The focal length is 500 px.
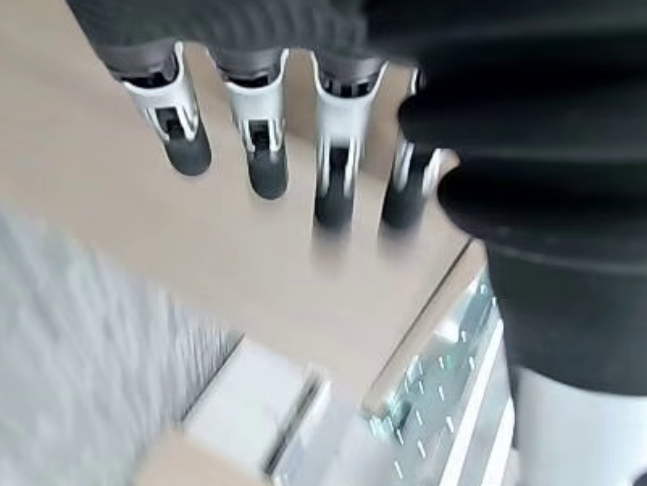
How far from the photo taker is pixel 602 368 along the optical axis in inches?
4.90

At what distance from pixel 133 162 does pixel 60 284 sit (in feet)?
2.981

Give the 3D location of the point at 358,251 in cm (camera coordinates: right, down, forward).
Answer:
(2.9, 0.7, 43.9)

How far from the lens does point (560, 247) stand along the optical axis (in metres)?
0.092

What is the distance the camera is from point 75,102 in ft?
1.586

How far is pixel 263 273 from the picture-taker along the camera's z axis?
53.0 centimetres

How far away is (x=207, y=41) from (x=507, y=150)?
7.5 centimetres

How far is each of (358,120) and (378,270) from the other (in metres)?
0.273

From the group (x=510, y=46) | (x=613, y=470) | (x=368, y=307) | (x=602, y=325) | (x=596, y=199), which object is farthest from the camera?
(x=368, y=307)

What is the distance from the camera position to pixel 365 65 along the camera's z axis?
154 millimetres

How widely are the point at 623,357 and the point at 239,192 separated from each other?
1.241 feet

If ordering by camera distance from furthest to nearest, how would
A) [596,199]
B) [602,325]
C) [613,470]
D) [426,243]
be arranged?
[426,243] → [613,470] → [602,325] → [596,199]

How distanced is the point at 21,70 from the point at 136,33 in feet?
1.479

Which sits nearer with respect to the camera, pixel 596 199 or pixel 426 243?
pixel 596 199

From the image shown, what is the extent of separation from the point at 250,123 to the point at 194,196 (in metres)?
0.320

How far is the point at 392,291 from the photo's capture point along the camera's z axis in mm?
453

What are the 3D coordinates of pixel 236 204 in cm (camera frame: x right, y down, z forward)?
(-8.2, -3.5, 47.3)

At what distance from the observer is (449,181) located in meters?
0.114

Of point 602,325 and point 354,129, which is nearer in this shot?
point 602,325

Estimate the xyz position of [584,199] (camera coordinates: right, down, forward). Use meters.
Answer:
(0.043, -0.007, 0.089)

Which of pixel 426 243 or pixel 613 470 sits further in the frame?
pixel 426 243

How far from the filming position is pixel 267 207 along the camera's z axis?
456 millimetres

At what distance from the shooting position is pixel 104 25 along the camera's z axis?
119 mm
